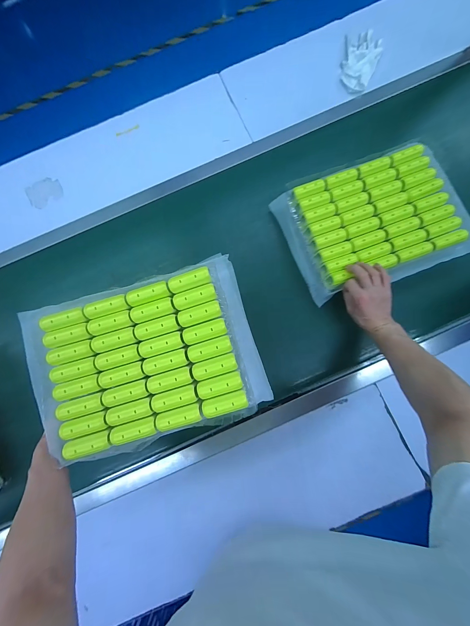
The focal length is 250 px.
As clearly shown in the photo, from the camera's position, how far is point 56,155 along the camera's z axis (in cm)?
70.6

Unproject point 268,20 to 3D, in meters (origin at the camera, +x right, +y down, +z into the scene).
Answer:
(0.236, -2.071, 1.798)

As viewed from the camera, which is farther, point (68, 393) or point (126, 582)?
point (126, 582)

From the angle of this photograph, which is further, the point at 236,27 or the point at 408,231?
the point at 236,27

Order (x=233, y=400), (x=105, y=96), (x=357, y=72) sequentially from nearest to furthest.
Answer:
(x=233, y=400) < (x=357, y=72) < (x=105, y=96)

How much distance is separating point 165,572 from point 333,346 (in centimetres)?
63.6

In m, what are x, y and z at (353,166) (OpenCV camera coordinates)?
(0.285, -0.351, 0.610)

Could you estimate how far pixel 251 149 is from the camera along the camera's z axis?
69.1 centimetres

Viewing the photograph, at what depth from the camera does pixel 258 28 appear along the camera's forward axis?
69.60 inches

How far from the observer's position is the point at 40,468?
0.422 meters

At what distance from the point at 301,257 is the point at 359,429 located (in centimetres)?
42.1

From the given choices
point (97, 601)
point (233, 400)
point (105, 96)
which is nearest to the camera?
point (233, 400)

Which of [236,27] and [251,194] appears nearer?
[251,194]

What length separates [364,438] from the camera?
577mm

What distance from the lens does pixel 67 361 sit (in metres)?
0.434

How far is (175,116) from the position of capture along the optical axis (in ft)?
2.317

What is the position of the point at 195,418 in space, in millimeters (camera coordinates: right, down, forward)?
(-65, 176, 416)

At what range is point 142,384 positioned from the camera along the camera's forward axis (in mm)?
429

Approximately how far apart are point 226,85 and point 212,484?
3.547 feet

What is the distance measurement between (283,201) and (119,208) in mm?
442

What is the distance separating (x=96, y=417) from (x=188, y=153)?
684mm

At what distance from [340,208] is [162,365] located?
0.520 metres

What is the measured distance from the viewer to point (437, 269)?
1.968 feet
